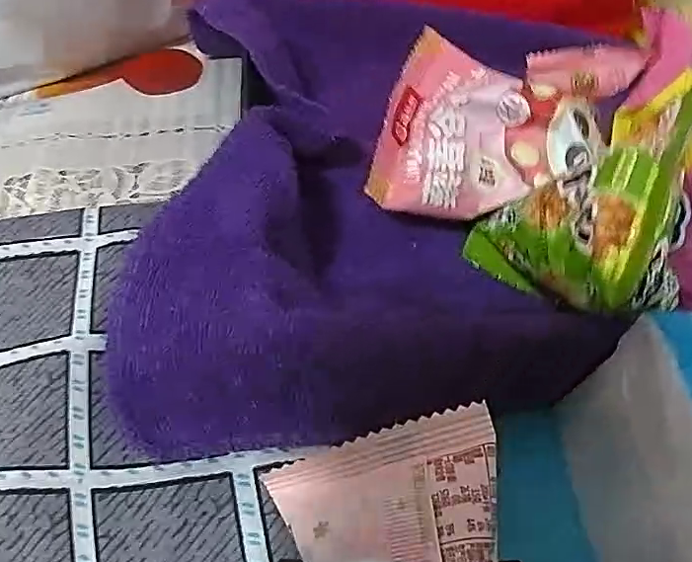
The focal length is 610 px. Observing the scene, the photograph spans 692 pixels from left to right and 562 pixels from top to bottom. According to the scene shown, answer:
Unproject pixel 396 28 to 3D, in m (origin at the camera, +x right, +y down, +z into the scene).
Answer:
(0.022, -0.126, 0.281)

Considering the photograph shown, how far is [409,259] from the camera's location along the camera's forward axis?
0.645 ft

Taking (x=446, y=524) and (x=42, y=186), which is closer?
(x=446, y=524)

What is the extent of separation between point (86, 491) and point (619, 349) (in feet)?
0.45

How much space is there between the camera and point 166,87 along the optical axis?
269 mm

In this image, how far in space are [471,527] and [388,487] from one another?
0.066 ft

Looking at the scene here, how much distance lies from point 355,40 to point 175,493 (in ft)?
0.73

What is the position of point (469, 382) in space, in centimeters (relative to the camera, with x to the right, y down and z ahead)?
(3.0, 2.4, 14.3)

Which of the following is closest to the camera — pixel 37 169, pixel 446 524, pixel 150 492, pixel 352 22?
pixel 446 524

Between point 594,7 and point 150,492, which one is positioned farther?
point 594,7

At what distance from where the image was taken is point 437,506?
0.379ft

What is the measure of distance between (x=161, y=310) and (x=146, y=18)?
0.21 m

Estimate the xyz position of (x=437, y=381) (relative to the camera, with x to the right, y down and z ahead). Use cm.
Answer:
(2.2, 2.4, 14.0)

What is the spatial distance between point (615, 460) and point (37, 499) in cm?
14.6

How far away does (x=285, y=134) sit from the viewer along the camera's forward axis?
0.645 ft

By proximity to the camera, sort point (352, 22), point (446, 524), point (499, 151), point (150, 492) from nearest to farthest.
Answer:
point (446, 524)
point (150, 492)
point (499, 151)
point (352, 22)

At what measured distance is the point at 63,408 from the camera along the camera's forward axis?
0.485 feet

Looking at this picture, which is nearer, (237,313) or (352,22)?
(237,313)

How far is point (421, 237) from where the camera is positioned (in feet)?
0.67

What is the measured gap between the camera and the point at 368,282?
0.19m

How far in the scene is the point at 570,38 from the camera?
294 mm

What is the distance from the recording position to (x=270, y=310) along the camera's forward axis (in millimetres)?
133

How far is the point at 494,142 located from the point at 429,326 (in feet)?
0.28
